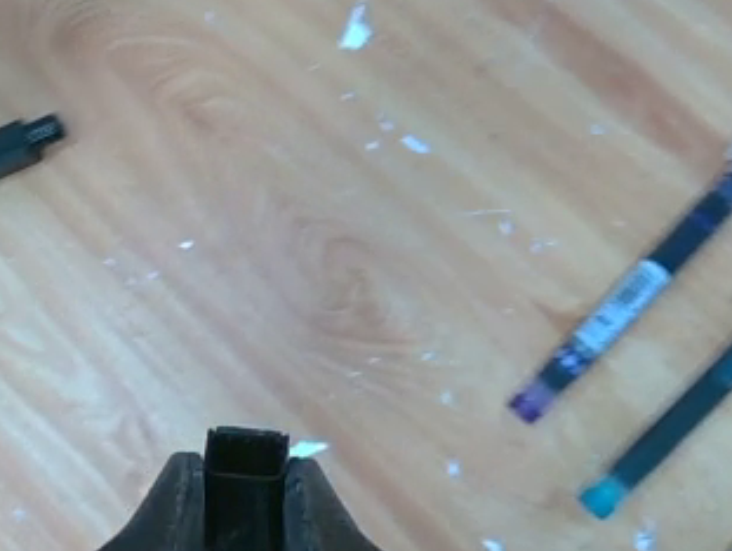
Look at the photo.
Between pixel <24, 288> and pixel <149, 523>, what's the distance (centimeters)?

21 cm.

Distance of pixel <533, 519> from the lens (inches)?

11 in.

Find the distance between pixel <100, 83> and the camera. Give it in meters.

0.30 m.

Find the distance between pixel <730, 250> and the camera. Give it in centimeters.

28 cm.

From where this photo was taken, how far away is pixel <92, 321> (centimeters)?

29 cm.

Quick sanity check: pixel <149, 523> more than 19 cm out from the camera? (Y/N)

N.

